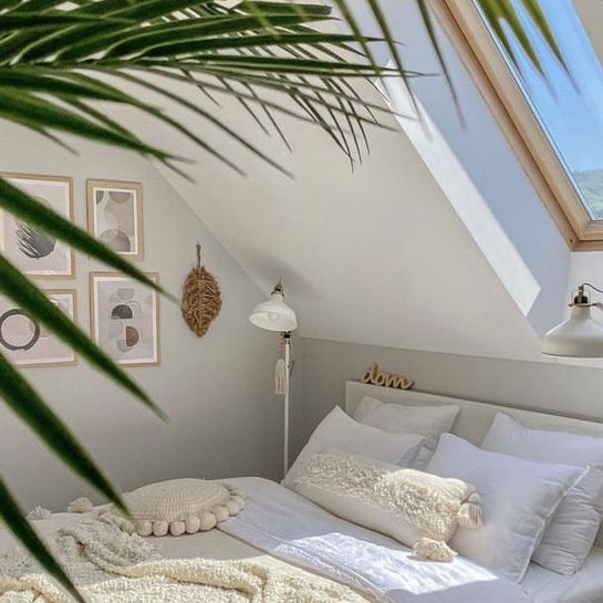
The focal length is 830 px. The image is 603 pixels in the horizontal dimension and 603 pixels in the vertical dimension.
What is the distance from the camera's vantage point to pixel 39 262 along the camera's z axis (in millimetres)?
4105

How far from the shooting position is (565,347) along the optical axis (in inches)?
91.5

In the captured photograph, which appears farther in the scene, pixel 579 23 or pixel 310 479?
pixel 310 479

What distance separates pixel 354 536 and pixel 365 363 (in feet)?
4.80

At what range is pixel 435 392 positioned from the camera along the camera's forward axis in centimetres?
395

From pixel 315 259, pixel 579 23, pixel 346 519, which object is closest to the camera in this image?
pixel 579 23

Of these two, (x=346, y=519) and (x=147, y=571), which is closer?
(x=147, y=571)

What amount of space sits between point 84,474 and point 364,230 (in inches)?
130

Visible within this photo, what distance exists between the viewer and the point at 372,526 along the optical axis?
312 cm

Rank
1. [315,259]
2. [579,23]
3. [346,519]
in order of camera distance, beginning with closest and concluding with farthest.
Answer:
[579,23], [346,519], [315,259]

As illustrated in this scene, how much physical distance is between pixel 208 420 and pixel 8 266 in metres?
4.37

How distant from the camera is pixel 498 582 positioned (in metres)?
2.57

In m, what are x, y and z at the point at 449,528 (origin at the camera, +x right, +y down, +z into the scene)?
(0.52, 0.79, 2.86)

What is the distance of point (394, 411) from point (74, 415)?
1599mm

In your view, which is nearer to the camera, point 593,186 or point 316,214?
point 593,186

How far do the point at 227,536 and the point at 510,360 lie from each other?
1.40 m

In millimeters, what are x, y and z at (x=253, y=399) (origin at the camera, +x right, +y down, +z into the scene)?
(-270, 561, 4727)

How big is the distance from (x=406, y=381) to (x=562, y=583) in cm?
151

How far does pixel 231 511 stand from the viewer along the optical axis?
3375 millimetres

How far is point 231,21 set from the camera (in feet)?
1.63

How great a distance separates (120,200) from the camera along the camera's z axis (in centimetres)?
428

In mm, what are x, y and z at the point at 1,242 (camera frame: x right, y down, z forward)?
(-1407, -274, 3990)

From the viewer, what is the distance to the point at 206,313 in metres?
4.50
